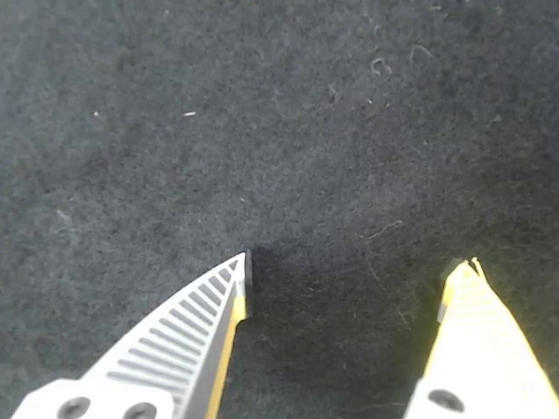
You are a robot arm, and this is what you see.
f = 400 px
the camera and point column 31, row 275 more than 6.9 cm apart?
yes

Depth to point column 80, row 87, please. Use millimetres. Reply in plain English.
The z-distance from the camera to point column 80, row 87 is 116 mm.

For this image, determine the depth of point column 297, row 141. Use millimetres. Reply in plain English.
Relative to the camera, point column 297, row 141 sits at a depth of 117 mm.

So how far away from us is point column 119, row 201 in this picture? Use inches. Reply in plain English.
Point column 119, row 201 appears at a camera distance of 4.7 in.

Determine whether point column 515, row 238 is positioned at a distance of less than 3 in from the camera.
no

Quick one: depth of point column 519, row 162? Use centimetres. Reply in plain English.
Point column 519, row 162 is at a depth of 11.8 cm.

